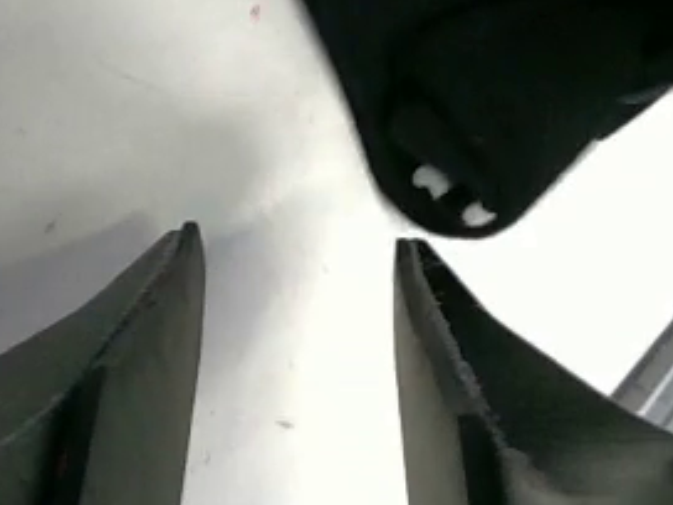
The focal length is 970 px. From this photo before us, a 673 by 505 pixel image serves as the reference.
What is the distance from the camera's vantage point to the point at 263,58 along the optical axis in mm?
180

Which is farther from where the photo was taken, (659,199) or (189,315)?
(659,199)

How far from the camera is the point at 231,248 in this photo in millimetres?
182

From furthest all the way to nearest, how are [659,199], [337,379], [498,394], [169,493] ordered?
[659,199] → [337,379] → [169,493] → [498,394]

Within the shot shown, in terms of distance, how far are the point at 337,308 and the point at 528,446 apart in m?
0.134

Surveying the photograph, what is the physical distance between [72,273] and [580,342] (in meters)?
0.180

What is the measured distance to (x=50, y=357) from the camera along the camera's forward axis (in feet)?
0.315

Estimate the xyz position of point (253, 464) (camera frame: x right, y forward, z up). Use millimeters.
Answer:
(-16, 195, -41)

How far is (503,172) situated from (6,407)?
0.130 meters

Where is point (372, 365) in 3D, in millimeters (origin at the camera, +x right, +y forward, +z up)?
(8, 219, -24)

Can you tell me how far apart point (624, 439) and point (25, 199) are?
103 millimetres

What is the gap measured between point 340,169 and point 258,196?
2.3 cm

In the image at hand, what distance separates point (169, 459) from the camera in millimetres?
124

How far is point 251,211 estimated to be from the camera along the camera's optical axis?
184 millimetres

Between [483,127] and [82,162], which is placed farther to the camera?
[483,127]

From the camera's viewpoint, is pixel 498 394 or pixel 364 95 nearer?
pixel 498 394

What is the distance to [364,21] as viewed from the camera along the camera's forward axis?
0.189 m

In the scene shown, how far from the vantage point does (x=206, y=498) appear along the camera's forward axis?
0.615 ft

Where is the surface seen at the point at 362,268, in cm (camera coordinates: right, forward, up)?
(0.6, 21.1, -0.3)

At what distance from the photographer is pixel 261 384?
0.194 m

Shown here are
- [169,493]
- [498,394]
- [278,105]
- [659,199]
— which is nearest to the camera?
[498,394]

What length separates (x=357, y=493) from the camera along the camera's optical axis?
222 mm

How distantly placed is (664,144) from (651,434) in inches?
10.25
